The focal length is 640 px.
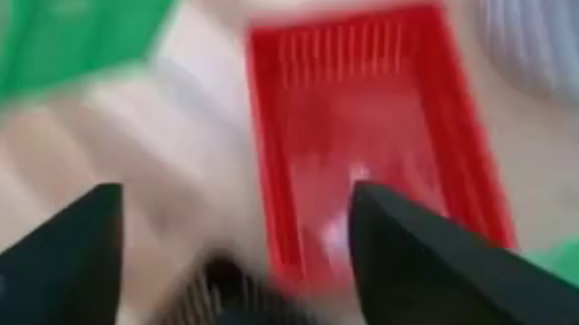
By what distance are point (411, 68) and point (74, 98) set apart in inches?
9.11

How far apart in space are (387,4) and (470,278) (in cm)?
32.5

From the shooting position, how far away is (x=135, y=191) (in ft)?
1.351

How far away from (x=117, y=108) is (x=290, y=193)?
0.136 meters

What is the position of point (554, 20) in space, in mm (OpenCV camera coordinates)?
(141, -78, 368)

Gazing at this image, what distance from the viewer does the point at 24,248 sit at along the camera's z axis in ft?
0.248

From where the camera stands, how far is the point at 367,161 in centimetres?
41.1

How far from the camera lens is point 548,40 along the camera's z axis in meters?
0.385

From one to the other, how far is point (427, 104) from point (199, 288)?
178 mm

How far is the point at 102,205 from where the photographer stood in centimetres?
9.1

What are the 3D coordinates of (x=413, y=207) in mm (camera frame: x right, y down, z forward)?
(17, 6, 98)

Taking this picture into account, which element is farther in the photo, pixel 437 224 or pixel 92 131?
pixel 92 131

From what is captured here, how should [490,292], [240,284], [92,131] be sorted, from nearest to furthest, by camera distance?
[490,292], [240,284], [92,131]

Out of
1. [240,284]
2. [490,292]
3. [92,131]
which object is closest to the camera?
[490,292]

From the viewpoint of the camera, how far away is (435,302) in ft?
0.267

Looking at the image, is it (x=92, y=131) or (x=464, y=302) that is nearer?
(x=464, y=302)

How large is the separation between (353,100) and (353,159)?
1.62 inches

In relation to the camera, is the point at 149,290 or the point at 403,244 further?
the point at 149,290

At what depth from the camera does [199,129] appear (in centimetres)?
42.7

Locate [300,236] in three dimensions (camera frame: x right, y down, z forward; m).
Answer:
(0.004, 0.044, 0.393)

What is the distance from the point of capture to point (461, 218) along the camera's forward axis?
0.375m

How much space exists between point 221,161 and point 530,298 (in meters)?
0.354

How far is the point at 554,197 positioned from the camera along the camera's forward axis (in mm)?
404
